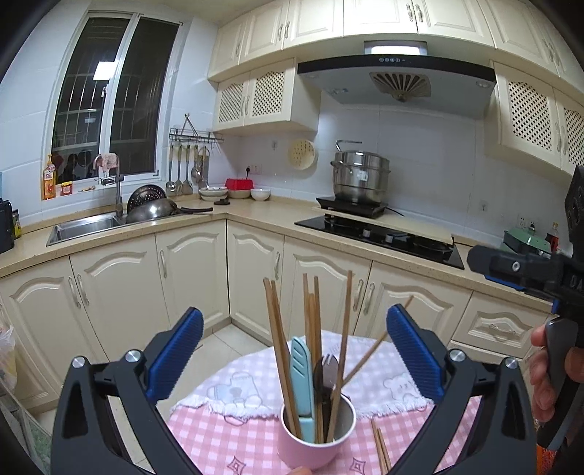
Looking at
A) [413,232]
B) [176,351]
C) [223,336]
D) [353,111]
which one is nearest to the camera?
[176,351]

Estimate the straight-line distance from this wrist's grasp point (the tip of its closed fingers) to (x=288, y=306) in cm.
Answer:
100.0

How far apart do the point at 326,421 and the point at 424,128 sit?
1.376m

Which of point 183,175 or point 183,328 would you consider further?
point 183,175

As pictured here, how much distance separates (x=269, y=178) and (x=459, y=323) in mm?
1570

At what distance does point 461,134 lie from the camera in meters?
0.879

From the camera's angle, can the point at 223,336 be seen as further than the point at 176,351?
Yes

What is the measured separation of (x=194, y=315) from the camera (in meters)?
0.100

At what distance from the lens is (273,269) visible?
3.583 ft

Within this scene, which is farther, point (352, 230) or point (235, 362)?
point (352, 230)

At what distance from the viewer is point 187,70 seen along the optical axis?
1.149 m

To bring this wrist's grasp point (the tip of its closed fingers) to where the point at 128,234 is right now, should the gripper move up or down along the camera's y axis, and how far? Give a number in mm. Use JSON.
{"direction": "up", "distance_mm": 78}

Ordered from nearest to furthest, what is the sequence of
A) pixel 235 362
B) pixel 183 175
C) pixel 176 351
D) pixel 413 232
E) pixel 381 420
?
pixel 176 351
pixel 381 420
pixel 235 362
pixel 413 232
pixel 183 175

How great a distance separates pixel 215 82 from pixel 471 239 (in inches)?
83.06

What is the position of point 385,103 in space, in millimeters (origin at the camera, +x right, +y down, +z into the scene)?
(549, -848, 1078)

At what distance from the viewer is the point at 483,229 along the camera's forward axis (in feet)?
3.049

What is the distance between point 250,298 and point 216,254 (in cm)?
31.5

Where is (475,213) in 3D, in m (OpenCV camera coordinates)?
(1.013, -0.171, 0.945)

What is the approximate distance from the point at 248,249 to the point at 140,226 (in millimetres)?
564

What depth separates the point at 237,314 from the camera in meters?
1.382

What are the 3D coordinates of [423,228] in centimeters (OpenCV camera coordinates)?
(58.6, -7.3, 89.9)

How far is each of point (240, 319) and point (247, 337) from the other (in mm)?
130

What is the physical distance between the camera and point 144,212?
94.4 centimetres

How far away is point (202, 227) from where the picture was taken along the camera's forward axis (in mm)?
1092

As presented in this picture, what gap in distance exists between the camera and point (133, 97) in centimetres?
97.9

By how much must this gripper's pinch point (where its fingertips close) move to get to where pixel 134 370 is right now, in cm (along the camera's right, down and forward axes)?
(-5.6, 1.0, -7.6)

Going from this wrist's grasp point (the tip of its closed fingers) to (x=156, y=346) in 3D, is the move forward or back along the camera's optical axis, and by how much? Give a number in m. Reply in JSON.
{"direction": "back", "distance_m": 0.058}
